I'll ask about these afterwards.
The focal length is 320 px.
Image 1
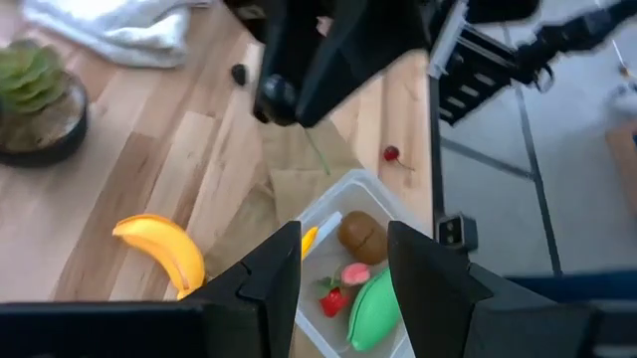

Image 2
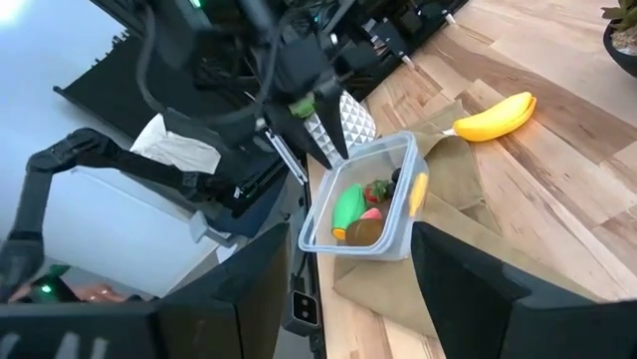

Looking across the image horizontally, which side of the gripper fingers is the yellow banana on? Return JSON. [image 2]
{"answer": "right"}
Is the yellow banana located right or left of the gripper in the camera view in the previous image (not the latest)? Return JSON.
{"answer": "left"}
